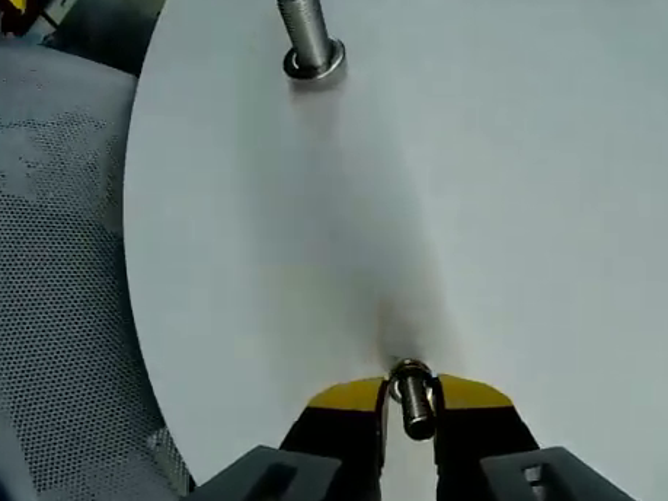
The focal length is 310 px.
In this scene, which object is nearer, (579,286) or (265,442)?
(579,286)

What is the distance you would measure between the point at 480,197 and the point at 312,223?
0.281ft

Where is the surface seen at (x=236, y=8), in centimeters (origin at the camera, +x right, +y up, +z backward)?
(-9.8, 20.5, -19.8)

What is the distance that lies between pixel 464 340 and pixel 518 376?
0.119ft

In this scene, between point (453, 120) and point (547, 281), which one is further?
point (453, 120)

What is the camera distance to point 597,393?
111 mm

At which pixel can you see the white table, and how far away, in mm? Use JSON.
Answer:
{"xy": [534, 155], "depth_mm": 136}

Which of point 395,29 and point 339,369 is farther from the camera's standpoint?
point 395,29

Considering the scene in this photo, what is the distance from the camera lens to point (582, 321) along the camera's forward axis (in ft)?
0.392

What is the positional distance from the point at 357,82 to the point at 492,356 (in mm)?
167

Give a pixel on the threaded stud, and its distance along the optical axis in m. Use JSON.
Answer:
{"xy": [304, 31], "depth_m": 0.122}

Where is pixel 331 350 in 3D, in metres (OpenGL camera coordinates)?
(-0.003, -0.048, -0.144)

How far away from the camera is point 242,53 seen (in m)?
0.183

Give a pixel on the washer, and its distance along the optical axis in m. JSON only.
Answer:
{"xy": [322, 70], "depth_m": 0.148}

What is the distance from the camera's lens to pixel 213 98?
181mm

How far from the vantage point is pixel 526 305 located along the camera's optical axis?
0.128 metres

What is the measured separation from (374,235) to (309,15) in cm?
11.2

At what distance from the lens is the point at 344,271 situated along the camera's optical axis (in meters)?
0.148

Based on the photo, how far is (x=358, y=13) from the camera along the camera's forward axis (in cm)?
17.1

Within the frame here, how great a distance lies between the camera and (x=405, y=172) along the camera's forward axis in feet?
0.486
